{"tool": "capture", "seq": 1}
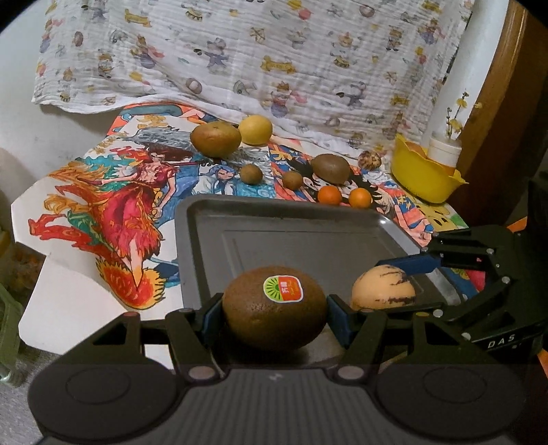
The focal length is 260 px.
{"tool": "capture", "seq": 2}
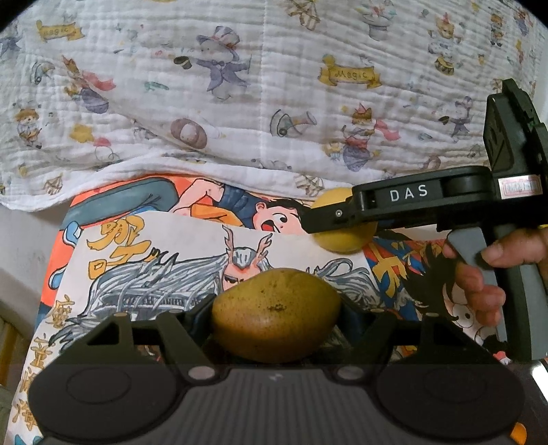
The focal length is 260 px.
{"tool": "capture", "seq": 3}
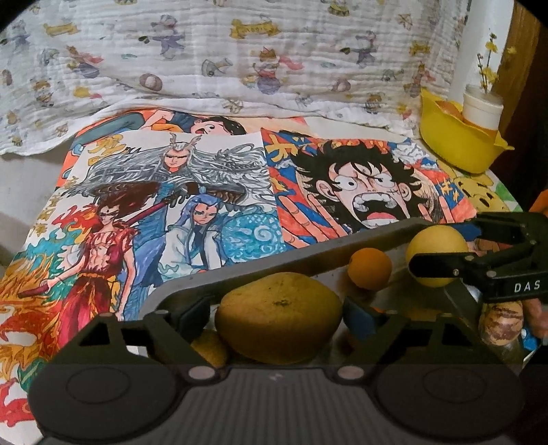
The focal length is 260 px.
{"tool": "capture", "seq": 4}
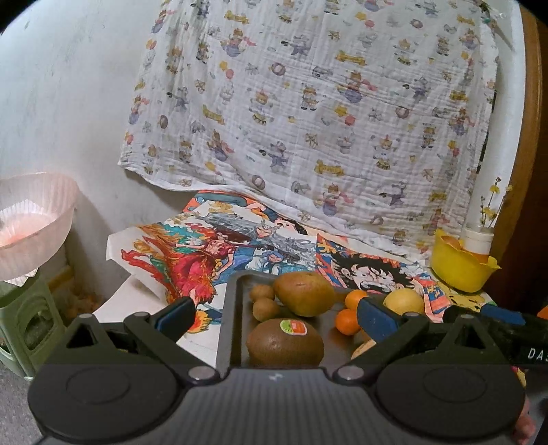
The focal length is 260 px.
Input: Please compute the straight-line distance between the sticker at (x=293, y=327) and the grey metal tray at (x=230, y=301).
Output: I'd say 10.0 cm.
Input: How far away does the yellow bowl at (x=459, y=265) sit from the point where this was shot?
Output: The yellow bowl at (x=459, y=265) sits about 49.4 cm away.
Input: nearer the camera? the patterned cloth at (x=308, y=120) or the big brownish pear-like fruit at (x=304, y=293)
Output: That would be the big brownish pear-like fruit.
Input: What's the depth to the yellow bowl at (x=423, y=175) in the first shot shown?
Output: Looks like 48.8 cm.
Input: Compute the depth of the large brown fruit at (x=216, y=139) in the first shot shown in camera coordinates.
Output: About 32.7 cm.
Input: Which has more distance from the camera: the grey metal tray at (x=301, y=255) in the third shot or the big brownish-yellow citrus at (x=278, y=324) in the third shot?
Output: Probably the grey metal tray.
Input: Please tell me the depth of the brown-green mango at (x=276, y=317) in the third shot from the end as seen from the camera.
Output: 11.4 cm or so.
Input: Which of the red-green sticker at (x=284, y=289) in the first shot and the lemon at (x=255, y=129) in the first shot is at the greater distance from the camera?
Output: Probably the lemon.
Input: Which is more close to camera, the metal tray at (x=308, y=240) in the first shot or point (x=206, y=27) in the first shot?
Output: The metal tray at (x=308, y=240) in the first shot, I think.
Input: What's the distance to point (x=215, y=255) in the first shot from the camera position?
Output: Looks like 21.7 cm.
